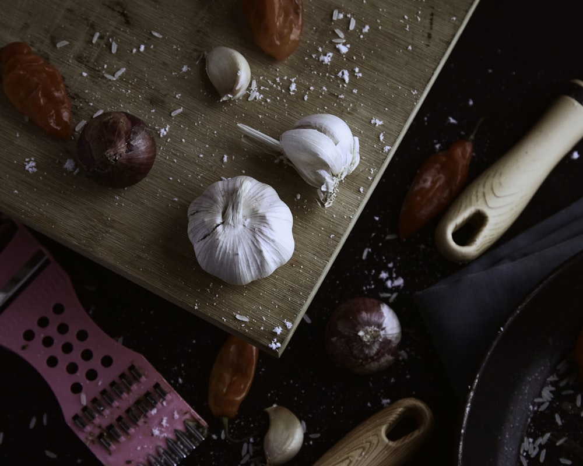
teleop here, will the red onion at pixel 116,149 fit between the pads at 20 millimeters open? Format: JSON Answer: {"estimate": false}
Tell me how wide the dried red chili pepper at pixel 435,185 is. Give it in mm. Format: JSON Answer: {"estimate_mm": 25}
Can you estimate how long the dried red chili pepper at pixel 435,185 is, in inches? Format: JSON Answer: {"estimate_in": 3.2}
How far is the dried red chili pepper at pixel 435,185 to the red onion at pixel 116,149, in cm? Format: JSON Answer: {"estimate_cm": 18.4}
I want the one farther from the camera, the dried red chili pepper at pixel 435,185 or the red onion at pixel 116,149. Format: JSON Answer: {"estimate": "dried red chili pepper"}
